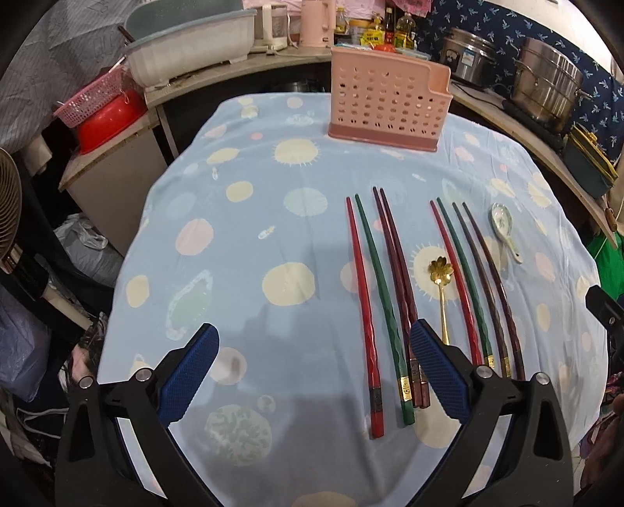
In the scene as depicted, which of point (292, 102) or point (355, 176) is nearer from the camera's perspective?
point (355, 176)

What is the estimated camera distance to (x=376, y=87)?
269 mm

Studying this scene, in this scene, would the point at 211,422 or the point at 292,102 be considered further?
the point at 292,102

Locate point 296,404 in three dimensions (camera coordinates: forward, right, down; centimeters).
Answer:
(14.8, -1.2, 10.9)

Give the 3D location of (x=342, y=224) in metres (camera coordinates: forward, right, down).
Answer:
(0.248, 0.031, -0.030)

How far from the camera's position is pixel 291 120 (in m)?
0.390

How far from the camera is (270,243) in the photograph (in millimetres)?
232

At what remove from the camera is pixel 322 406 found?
0.148 m

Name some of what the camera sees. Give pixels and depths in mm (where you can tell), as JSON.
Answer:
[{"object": "pink perforated utensil holder", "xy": [388, 98], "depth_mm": 279}, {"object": "red bowl", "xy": [107, 121]}, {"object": "blue spotted cloth", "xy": [234, 234], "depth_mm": 237}, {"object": "ceramic spoon", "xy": [505, 230], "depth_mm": 246}, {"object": "white tub", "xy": [191, 43]}, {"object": "gold flower spoon", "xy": [442, 281], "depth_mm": 209}]

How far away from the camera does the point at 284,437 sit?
0.437 feet

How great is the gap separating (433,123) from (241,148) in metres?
0.301

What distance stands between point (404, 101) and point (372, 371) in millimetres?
340

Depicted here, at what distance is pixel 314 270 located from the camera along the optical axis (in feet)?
0.712

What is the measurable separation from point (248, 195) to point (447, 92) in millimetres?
345

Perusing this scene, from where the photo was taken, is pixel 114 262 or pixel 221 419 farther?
pixel 114 262

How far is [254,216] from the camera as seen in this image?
0.826 feet

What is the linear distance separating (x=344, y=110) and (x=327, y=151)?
78mm

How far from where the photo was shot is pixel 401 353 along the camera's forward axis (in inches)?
6.63
